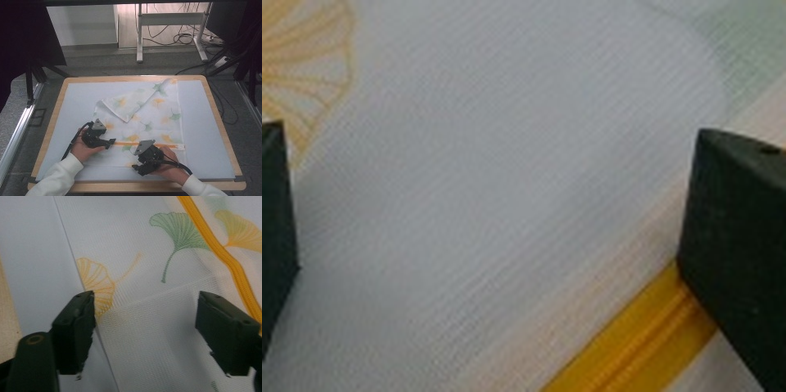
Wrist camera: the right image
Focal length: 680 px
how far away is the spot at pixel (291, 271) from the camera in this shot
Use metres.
0.105 m

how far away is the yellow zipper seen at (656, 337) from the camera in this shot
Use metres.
0.128 m

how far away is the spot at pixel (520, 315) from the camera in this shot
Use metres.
0.126 m

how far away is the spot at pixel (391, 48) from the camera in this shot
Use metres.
0.144 m

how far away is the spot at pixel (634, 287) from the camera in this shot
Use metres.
0.131 m

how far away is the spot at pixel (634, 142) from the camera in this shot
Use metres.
0.144 m

